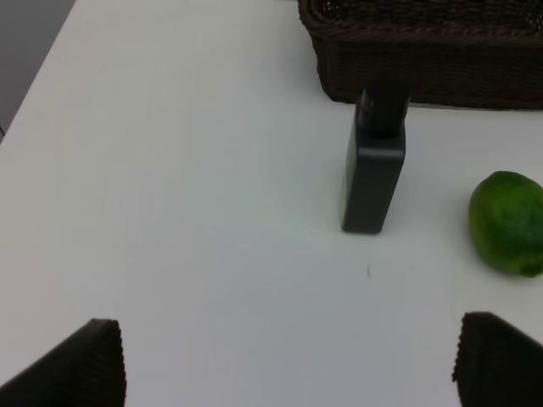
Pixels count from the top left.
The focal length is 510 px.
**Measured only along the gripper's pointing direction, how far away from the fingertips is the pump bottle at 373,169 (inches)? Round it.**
approx. 9 inches

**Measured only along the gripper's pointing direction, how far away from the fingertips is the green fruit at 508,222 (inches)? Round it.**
approx. 10 inches

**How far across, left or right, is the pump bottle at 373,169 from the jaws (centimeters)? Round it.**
7 centimeters to the right

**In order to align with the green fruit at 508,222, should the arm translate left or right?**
right

